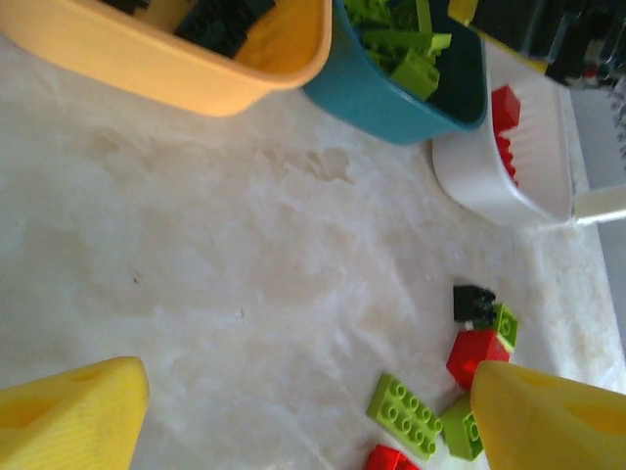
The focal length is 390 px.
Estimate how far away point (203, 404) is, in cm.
19.2
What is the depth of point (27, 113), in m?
0.17
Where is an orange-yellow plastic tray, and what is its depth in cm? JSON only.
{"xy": [131, 53], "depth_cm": 15.3}
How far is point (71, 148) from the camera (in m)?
0.18
